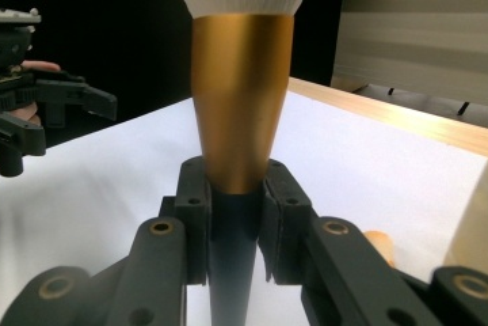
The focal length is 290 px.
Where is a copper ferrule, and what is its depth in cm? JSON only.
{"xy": [241, 41], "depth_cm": 6.7}
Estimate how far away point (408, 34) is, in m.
1.24
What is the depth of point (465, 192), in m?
0.27
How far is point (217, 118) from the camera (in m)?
0.08
